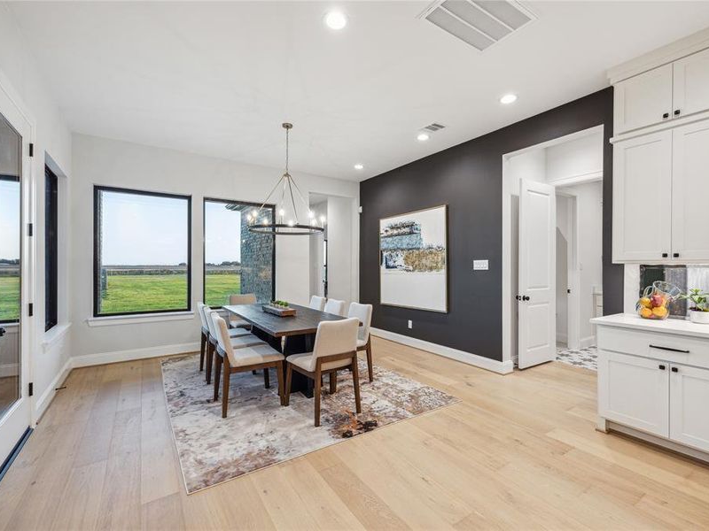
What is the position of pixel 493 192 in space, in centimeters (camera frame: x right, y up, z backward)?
(174, 92, -421)

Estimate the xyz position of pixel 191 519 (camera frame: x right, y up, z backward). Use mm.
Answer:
(-840, -1311, -1714)

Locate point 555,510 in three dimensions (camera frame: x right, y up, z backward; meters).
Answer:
(1.08, -1.31, -1.80)

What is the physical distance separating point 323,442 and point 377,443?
15.9 inches

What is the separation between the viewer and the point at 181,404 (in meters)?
3.10

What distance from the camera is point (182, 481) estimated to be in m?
2.01

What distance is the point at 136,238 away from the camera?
15.4ft

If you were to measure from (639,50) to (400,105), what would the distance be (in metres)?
1.93

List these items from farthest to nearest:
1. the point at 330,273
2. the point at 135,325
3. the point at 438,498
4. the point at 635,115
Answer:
the point at 330,273, the point at 135,325, the point at 635,115, the point at 438,498

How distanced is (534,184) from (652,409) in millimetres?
2836

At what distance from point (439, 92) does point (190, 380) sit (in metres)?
4.00

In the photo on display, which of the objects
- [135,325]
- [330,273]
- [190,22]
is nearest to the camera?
[190,22]

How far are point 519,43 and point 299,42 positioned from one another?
1634 mm

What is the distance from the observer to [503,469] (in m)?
2.16

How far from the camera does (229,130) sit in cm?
404

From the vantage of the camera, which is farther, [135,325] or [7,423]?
[135,325]

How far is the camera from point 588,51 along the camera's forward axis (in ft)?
8.46

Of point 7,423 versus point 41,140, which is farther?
point 41,140

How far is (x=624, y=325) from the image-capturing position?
8.11 ft

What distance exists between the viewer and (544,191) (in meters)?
4.43

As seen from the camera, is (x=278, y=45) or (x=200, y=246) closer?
(x=278, y=45)

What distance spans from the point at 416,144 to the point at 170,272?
397cm

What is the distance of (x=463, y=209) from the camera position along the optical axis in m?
4.62
